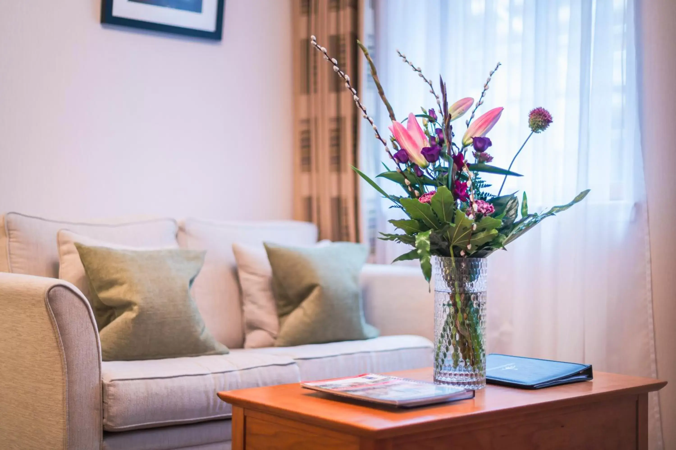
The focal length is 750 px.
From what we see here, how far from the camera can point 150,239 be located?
2.81 meters

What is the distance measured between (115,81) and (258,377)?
1.57 m

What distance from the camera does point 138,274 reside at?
2.41 metres

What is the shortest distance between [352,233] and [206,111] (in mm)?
867

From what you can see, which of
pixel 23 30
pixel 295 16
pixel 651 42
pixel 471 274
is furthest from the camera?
pixel 295 16

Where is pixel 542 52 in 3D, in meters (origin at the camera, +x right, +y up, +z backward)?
(0.77, 0.65, -2.83)

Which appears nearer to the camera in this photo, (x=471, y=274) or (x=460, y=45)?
(x=471, y=274)

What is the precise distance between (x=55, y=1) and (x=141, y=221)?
987 millimetres

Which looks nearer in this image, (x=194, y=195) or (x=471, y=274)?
(x=471, y=274)

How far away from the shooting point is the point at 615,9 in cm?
261

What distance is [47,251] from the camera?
2594mm

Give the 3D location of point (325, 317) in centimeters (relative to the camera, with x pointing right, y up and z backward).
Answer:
(-4, -34, -274)

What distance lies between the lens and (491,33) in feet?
9.80

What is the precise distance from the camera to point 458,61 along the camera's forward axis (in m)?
3.13

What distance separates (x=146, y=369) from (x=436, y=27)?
1.91 m

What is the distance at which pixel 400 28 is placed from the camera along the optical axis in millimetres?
3365

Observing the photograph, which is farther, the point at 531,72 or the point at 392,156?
the point at 531,72

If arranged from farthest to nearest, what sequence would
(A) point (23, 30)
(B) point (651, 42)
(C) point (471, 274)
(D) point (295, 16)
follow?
(D) point (295, 16) > (A) point (23, 30) > (B) point (651, 42) > (C) point (471, 274)

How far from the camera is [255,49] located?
3.63m

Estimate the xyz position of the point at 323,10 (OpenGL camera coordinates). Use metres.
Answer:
(-0.07, 1.02, -3.57)

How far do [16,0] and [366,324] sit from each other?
1862 millimetres

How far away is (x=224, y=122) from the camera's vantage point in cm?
350

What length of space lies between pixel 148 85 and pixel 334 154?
90 cm
